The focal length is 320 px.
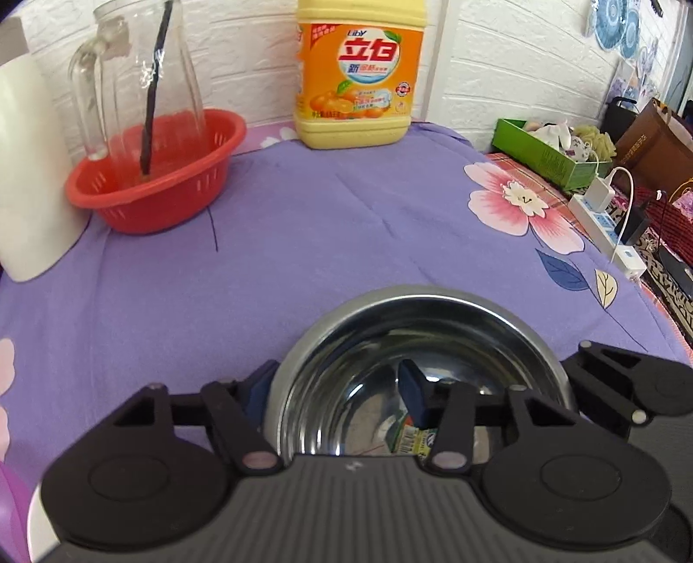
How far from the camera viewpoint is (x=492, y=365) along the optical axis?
0.151 meters

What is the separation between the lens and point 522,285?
0.239 m

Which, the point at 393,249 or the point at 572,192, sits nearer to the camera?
the point at 393,249

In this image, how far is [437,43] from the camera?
400mm

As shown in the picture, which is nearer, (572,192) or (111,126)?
(111,126)

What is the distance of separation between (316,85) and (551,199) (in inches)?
18.01

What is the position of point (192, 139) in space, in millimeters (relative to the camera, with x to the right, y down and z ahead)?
(-147, -132, 238)

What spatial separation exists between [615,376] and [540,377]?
4.4 cm

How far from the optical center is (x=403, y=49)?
0.928 feet

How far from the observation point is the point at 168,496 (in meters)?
0.044

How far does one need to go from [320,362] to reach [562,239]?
0.954ft

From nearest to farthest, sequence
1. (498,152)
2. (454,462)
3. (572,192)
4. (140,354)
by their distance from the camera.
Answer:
(454,462)
(140,354)
(572,192)
(498,152)

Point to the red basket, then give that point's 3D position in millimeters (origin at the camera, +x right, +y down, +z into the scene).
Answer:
(160, 191), at (-143, -70, 196)

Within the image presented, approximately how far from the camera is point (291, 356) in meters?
0.123

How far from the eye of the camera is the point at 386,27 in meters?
0.257

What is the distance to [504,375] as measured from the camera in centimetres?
14.6

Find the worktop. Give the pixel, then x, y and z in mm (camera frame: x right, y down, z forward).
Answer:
[303,243], at (-42, -35, 249)

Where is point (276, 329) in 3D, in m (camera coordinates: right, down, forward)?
(-0.050, 0.026, 0.197)

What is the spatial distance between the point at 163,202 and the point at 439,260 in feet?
0.735

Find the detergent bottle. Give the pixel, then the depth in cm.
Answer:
(355,74), 29.0 cm

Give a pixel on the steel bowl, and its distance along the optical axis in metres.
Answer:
(433,329), 0.155 metres
